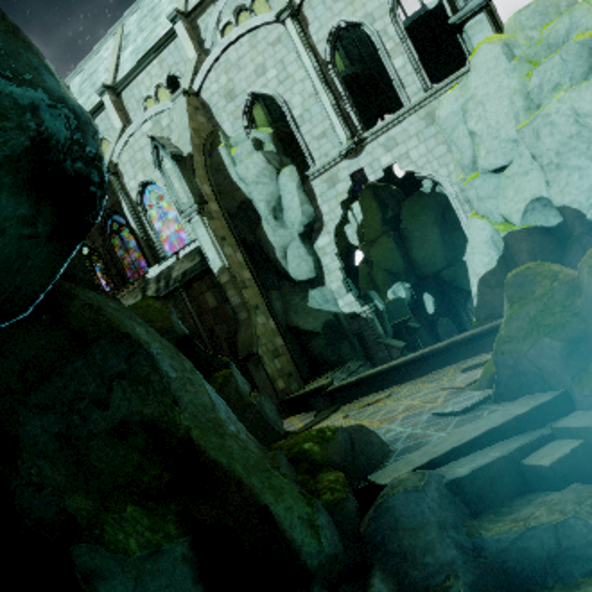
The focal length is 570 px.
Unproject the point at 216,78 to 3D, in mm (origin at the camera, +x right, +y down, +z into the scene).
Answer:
(-3951, -10073, 28738)

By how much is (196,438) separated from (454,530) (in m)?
4.07

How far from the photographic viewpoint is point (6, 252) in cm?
567

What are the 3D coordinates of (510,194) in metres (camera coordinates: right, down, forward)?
(6.21, -2.83, 19.01)

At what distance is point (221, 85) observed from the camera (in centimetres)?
2869

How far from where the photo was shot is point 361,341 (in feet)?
93.0

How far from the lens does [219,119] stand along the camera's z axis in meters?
29.0

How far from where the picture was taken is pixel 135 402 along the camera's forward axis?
24.8 ft

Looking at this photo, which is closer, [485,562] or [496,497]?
[485,562]

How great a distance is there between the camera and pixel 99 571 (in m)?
5.32

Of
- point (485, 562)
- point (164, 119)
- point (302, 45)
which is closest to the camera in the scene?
point (485, 562)

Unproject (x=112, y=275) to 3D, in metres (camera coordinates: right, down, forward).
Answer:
(-10.75, -1.17, 32.85)

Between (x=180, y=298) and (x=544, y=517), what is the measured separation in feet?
66.2

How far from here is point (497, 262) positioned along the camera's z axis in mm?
19569

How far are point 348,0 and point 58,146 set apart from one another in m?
22.8

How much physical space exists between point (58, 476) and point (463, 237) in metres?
34.9

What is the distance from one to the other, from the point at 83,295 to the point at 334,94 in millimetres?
20631

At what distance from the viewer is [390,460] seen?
11.2m

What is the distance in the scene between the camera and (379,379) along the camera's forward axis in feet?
65.4

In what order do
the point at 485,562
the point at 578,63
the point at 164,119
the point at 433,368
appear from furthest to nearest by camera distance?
the point at 164,119, the point at 433,368, the point at 578,63, the point at 485,562

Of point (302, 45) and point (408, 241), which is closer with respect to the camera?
point (302, 45)

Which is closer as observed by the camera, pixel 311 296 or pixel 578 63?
pixel 578 63

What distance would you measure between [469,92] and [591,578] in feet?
49.8
